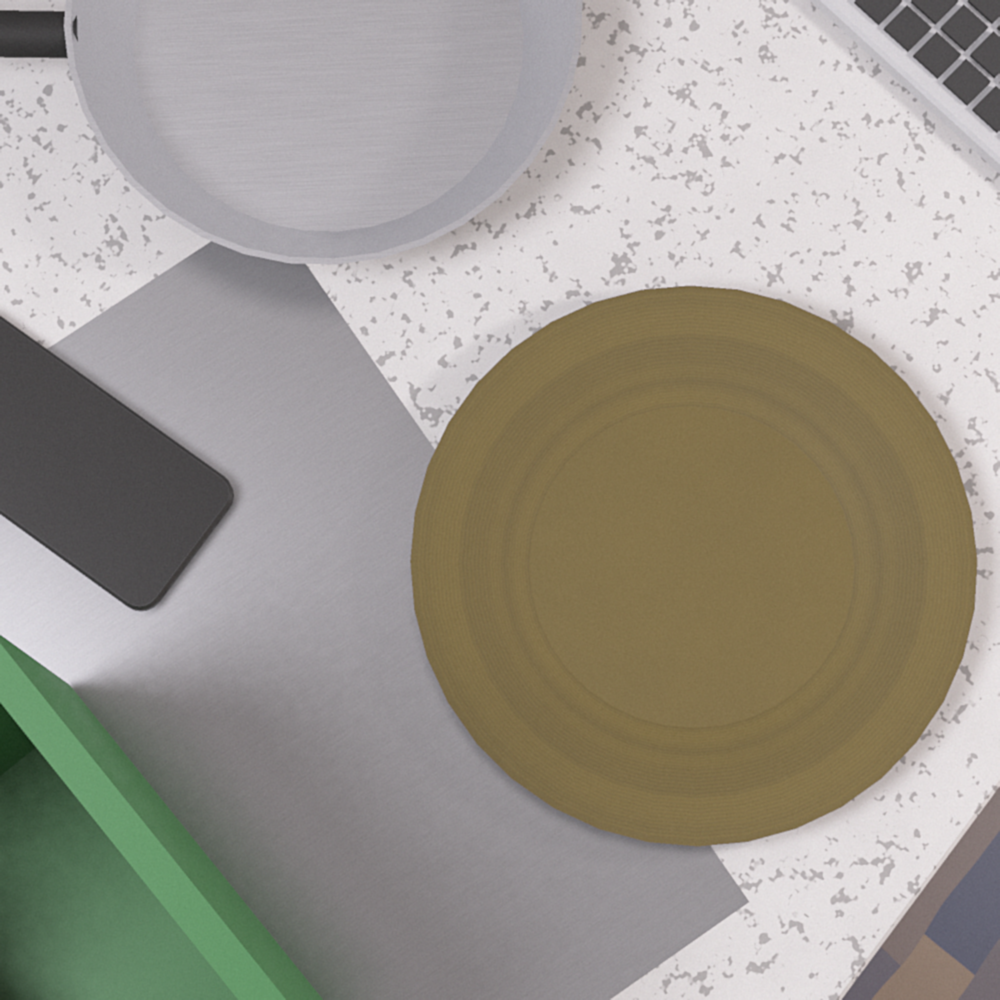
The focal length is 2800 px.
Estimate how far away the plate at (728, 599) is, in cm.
127.9
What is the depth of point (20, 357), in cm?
130.6
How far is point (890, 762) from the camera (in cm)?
126.4
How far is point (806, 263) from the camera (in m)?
1.323
